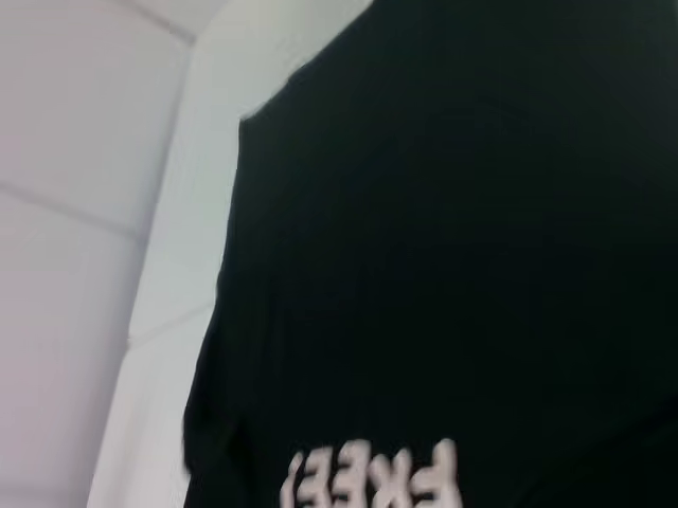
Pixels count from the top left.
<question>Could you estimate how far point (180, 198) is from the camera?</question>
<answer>35.9 in</answer>
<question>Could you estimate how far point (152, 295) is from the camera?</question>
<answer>34.2 in</answer>
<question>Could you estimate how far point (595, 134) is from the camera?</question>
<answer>14.8 in</answer>
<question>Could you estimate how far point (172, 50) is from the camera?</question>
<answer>42.9 in</answer>
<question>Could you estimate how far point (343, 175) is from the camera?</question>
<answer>22.8 in</answer>
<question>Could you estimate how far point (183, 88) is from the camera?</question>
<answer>42.3 in</answer>
